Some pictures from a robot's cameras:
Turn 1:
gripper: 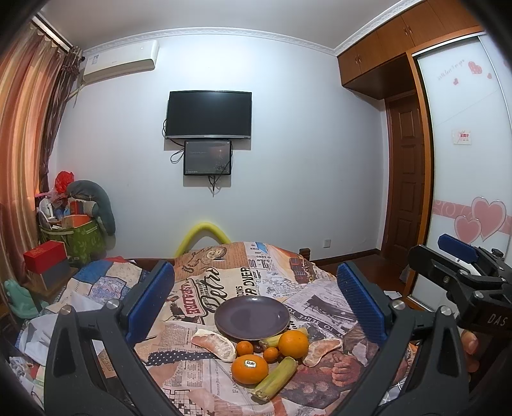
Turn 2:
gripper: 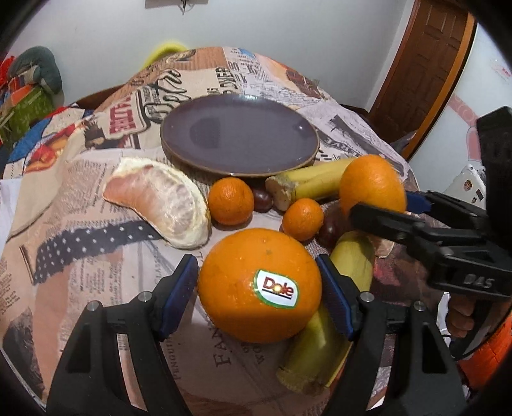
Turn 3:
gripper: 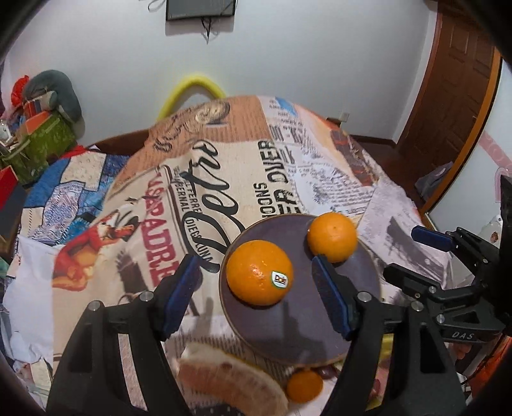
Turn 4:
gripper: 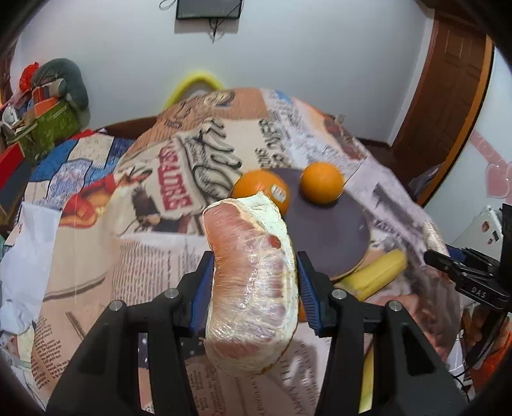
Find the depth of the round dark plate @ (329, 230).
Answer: 0.25 m
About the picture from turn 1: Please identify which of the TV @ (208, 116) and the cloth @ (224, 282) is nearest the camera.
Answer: the cloth
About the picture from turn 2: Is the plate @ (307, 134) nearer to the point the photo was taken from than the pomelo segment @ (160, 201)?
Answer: nope
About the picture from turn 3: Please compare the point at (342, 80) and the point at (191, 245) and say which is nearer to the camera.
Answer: the point at (191, 245)
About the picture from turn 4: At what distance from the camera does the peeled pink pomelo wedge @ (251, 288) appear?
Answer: 0.09 m
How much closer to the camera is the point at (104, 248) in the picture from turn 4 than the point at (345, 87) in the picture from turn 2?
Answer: 1.46 m
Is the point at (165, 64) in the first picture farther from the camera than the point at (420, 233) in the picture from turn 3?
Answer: yep
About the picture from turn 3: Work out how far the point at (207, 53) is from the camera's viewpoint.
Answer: 0.93 m
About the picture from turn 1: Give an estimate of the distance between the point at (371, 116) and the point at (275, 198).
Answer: 1.64 m
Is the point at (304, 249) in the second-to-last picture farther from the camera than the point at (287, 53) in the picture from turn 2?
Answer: nope
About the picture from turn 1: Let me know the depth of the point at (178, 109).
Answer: 1.42 m
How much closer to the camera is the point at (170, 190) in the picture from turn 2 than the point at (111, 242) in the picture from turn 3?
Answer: 0.07 m
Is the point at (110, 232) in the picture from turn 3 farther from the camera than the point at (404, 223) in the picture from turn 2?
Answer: yep
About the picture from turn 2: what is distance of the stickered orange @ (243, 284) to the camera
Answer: 0.08 m
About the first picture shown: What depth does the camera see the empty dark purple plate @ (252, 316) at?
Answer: 0.47 m
